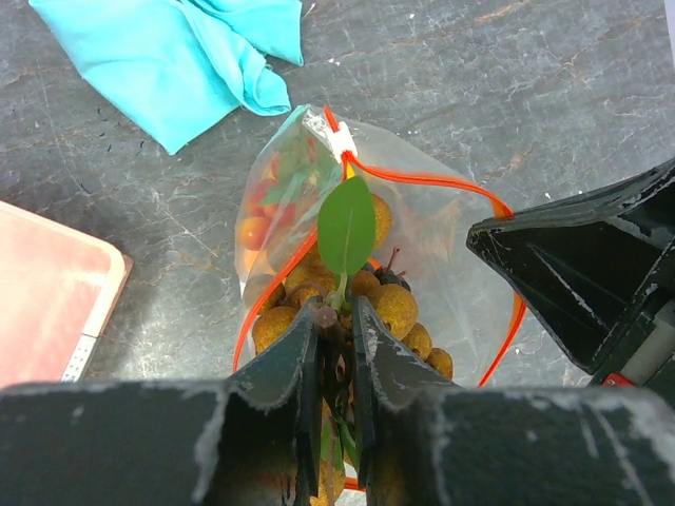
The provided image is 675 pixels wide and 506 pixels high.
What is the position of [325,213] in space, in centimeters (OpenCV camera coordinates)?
(-0.7, -1.5, 15.9)

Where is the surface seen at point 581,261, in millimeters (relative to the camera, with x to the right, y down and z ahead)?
(88, 4, 151)

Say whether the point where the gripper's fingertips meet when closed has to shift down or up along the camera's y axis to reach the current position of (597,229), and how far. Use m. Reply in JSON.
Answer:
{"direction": "up", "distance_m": 0.027}

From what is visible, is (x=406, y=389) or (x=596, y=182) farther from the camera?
(x=596, y=182)

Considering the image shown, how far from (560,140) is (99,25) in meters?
0.486

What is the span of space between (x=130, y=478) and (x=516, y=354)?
49.3 centimetres

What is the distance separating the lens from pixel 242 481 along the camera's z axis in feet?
0.135

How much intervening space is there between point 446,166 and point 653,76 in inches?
13.13

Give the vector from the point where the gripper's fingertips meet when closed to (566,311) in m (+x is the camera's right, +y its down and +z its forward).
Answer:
(0.092, 0.005, 0.016)

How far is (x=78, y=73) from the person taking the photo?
0.367 metres

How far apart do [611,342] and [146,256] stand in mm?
361

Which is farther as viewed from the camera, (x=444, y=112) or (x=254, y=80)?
(x=444, y=112)

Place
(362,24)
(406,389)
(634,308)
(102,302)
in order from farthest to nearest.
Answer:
(362,24), (102,302), (634,308), (406,389)

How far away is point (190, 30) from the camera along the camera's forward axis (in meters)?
0.341

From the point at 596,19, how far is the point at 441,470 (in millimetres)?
654

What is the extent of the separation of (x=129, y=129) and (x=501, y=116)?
39.5cm

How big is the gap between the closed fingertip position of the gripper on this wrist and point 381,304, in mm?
33

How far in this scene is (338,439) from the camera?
0.137 m

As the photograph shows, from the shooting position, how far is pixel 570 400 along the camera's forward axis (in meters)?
0.033

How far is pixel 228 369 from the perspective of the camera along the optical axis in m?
0.387

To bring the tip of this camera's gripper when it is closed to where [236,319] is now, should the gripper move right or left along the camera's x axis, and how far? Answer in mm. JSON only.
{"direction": "left", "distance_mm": 100}

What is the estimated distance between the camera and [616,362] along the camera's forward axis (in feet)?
0.427

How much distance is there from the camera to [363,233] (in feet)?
0.510

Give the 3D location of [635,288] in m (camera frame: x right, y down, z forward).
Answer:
(0.098, 0.012, 0.137)

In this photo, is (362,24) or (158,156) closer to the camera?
(158,156)

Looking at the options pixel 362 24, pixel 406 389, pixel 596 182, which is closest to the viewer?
pixel 406 389

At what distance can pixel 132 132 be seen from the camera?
14.81 inches
